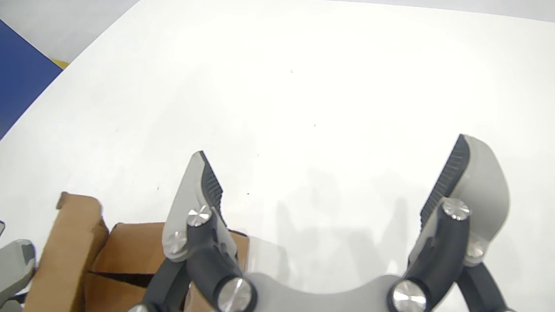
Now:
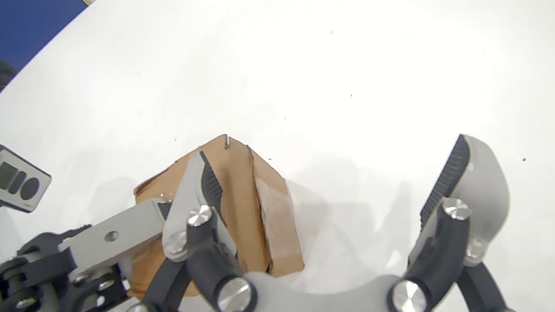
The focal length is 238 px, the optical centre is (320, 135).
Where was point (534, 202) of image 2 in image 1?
hidden
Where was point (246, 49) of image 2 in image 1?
[219, 93]
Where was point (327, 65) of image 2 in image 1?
[294, 98]
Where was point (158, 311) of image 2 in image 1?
on the gripper
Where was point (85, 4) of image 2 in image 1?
[56, 65]
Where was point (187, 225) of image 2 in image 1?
on the gripper
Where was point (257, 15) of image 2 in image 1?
[225, 61]
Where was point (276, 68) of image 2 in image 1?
[248, 107]
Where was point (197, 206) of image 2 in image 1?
on the gripper
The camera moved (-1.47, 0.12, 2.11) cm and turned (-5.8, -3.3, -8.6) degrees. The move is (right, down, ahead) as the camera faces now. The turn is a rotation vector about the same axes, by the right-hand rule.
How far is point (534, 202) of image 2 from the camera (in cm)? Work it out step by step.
In image 1: hidden, so can't triangulate
Depth ≈ 19.2 cm
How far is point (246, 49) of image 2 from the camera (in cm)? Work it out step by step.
In image 1: (219, 93)
Lens distortion: small
Without the rotation = (219, 93) rotated by (5.8, 3.3, 8.6) degrees = (242, 55)
Disparity in y = 55 − 49 = 6 px, too small to triangulate
Depth ≈ 31.8 cm
